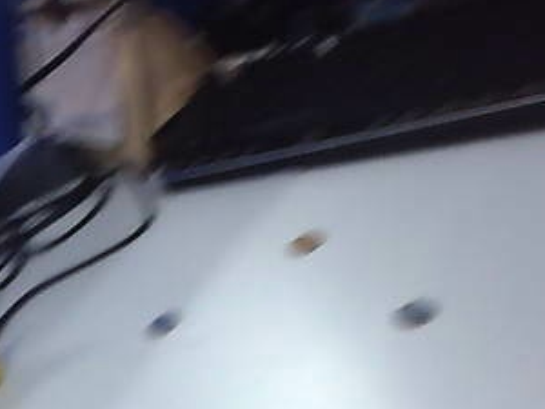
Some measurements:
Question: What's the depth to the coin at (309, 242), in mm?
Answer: 499 millimeters

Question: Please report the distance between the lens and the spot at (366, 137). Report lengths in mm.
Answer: 546 millimeters

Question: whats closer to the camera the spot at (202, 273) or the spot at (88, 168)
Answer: The spot at (202, 273)

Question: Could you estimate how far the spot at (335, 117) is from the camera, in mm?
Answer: 548 millimeters

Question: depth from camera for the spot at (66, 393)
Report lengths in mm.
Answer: 460 millimeters

